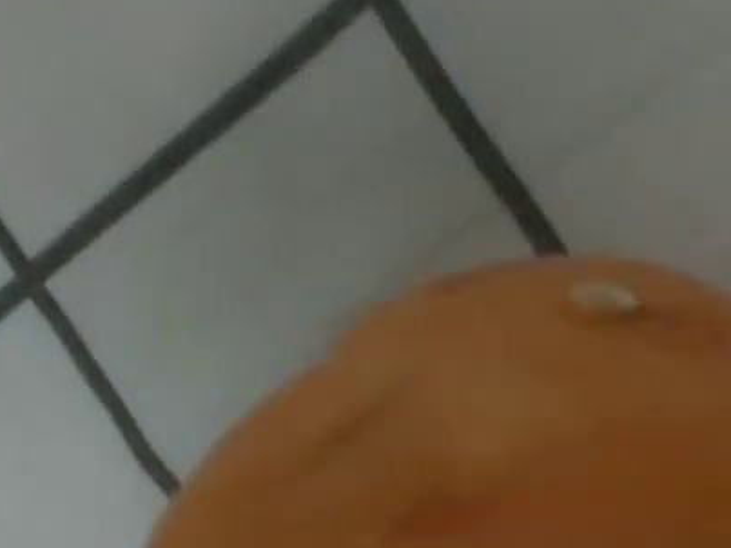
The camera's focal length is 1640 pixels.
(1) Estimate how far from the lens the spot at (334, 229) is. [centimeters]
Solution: It's roughly 14.0 cm from the lens.
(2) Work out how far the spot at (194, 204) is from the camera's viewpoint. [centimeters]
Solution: It's about 14.6 cm away.
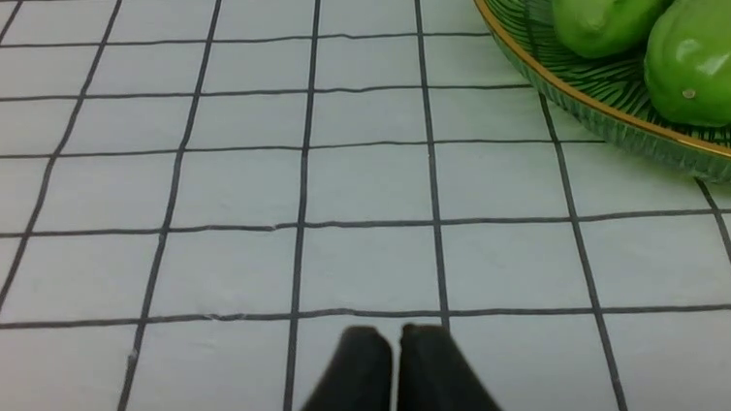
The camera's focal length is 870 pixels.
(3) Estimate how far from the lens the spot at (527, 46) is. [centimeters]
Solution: It's roughly 36.8 cm from the lens.
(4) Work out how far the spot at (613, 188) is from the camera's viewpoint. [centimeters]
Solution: It's about 31.6 cm away.
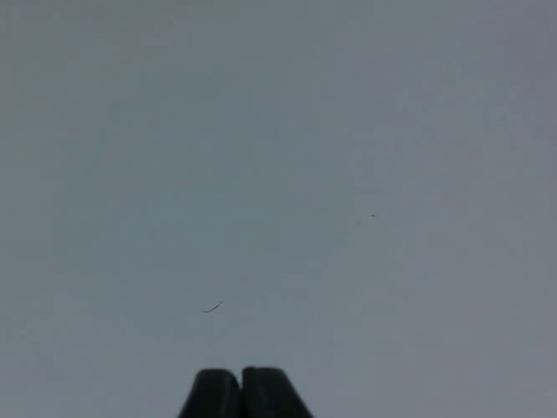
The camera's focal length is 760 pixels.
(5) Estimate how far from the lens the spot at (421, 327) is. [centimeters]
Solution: It's roughly 31.7 cm from the lens.
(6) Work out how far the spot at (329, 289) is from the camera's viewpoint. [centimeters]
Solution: It's about 31.8 cm away.
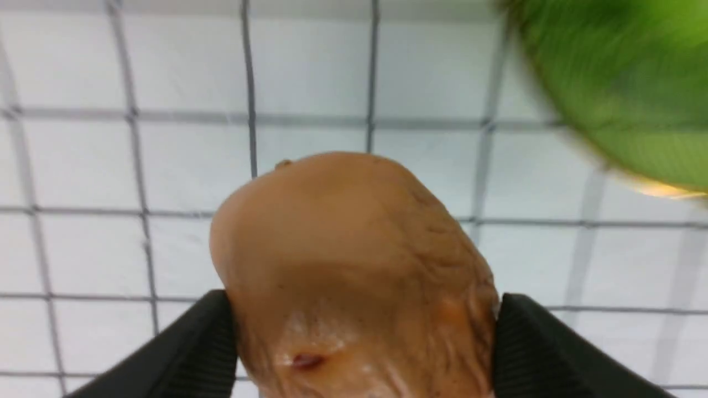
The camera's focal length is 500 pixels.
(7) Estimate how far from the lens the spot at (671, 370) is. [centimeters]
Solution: It's roughly 22.9 cm from the lens.
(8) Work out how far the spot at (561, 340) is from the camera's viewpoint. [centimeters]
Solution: It's about 9.1 cm away.
